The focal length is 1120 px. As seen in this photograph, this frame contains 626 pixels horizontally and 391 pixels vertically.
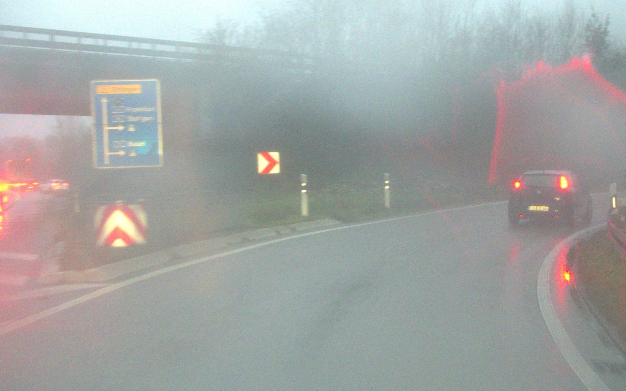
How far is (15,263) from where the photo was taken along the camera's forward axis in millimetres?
17891

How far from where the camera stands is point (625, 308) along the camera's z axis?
11983 mm

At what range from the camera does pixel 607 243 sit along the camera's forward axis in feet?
66.8

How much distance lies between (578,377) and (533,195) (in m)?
18.7

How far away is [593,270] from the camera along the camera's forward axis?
54.1 ft

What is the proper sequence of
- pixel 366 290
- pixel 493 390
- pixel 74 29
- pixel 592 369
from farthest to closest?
pixel 74 29, pixel 366 290, pixel 592 369, pixel 493 390

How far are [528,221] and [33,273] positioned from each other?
44.5 feet

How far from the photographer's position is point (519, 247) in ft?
89.1

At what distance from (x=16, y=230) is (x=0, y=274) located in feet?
2.43

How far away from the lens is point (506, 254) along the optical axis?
2734cm

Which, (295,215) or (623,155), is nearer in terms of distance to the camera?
(623,155)

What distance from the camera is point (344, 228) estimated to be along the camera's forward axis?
83.8 ft

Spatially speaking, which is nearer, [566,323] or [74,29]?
[566,323]

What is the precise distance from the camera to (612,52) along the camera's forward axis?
61.1m

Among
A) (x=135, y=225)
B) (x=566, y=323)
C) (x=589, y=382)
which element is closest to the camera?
(x=589, y=382)

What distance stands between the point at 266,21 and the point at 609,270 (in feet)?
40.8

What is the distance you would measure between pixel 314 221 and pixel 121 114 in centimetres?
1703

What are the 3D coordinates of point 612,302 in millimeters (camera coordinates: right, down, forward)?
(3473, 1266, 12879)

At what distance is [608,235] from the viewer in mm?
19668

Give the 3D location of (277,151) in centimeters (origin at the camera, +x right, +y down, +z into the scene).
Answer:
(-78, -93, 2614)

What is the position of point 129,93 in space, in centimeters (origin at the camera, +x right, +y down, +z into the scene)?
(-670, -360, 4129)

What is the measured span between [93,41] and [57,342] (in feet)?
81.1

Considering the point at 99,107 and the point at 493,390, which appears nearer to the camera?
the point at 493,390
